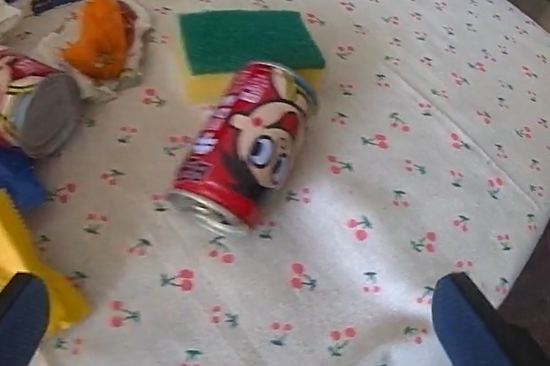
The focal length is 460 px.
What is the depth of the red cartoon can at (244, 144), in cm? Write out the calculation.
Real size ≈ 5.1 cm
Edge pixels: (207, 121), (291, 173)
Size in the image = sqrt((291 - 207)^2 + (173 - 121)^2) = 99 px
Depth = focal length * real size / size in the image = 460 * 5.1 / 99 = 23.7 cm
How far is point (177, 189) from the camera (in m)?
0.217
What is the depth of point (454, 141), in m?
0.296
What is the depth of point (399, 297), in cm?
22.8
